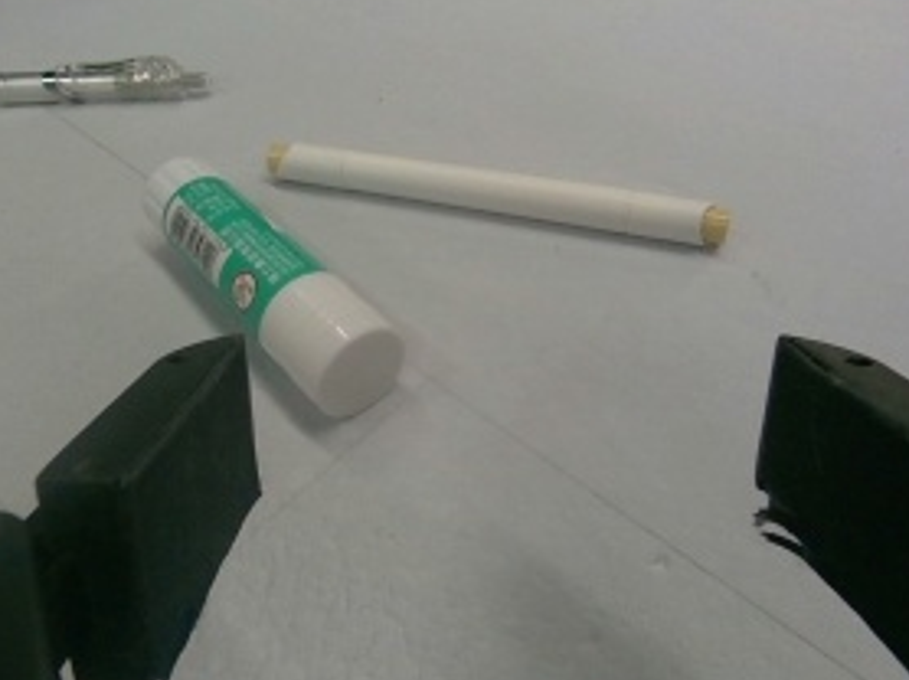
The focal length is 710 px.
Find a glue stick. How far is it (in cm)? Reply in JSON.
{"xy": [331, 341], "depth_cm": 15.9}
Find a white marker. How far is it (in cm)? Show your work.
Location: (668, 217)
Edges: (271, 161), (727, 226)
Apparent size = √((727 - 271)² + (226 - 161)²) = 461 px
Physical size ≈ 14.3 cm
Distance from the camera = focal length × physical size / apparent size = 710 × 14.3 / 461 = 22.0 cm
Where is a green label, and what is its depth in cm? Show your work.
Location: (250, 259)
Edges: (205, 273), (261, 217)
Apparent size = √((261 - 205)² + (273 - 217)²) = 79 px
Physical size ≈ 2.0 cm
Distance from the camera = focal length × physical size / apparent size = 710 × 2.0 / 79 = 18.0 cm
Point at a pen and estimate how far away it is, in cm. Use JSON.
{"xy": [142, 76], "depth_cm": 28.2}
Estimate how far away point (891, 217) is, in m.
0.214
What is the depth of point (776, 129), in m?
0.247
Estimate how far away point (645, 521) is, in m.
0.152
